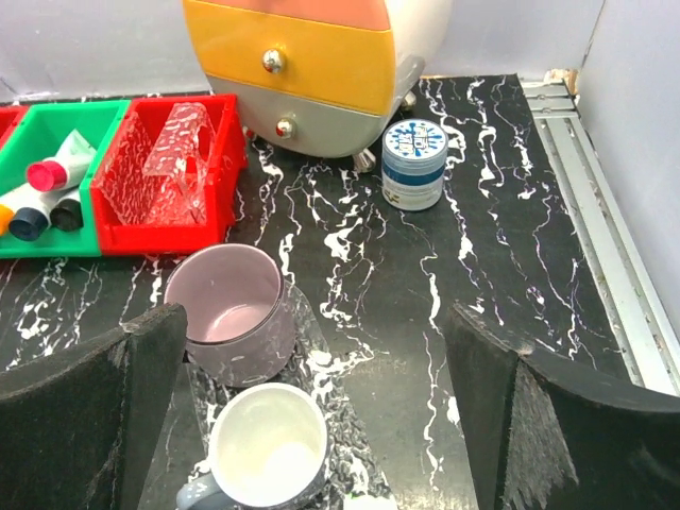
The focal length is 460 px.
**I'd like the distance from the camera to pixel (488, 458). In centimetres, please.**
10.8 cm.

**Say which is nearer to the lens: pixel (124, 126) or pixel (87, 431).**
Pixel (87, 431).

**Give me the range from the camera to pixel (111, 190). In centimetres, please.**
43.7 cm.

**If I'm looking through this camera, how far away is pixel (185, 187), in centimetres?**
41.7 cm.

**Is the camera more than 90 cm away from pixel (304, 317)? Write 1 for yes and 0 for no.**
0

